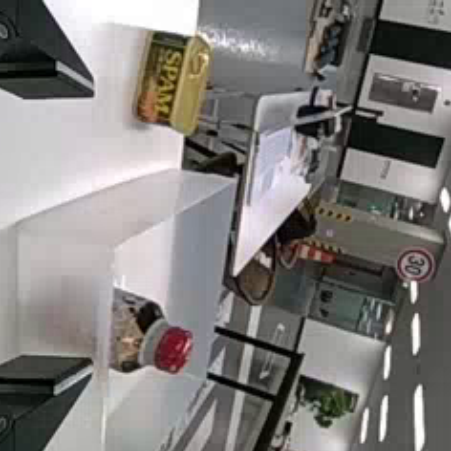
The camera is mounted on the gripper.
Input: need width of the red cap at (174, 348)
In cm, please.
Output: Edge to edge, the red cap at (174, 348) spans 2.9 cm.
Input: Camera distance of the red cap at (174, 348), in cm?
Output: Relative to the camera, the red cap at (174, 348) sits at a depth of 34.5 cm.
